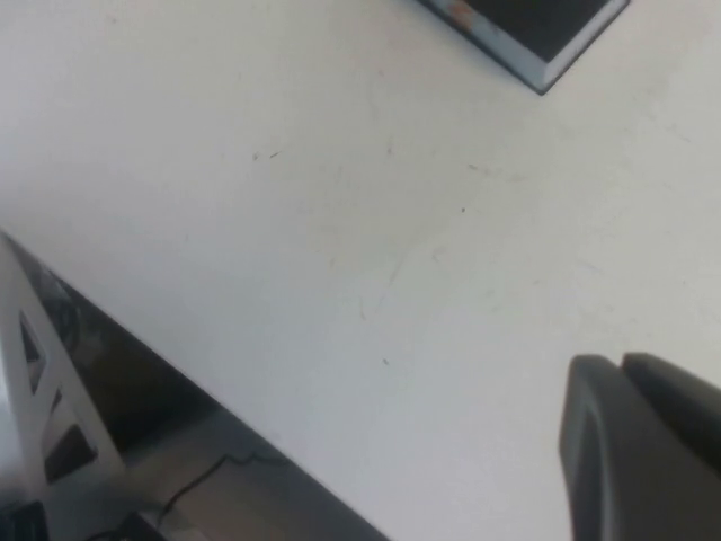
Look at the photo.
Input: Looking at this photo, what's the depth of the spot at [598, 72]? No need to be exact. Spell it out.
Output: three hundred sixty-five millimetres
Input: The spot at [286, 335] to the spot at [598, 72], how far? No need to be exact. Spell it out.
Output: two hundred nineteen millimetres
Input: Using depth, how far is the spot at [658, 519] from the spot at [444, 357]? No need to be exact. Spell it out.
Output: two hundred ninety-four millimetres
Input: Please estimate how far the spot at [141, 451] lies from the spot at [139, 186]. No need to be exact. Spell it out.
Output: one hundred fifty-eight millimetres
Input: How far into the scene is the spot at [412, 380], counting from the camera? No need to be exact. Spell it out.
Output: three hundred sixty-two millimetres
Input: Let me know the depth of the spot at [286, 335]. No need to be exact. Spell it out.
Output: three hundred eighty-one millimetres
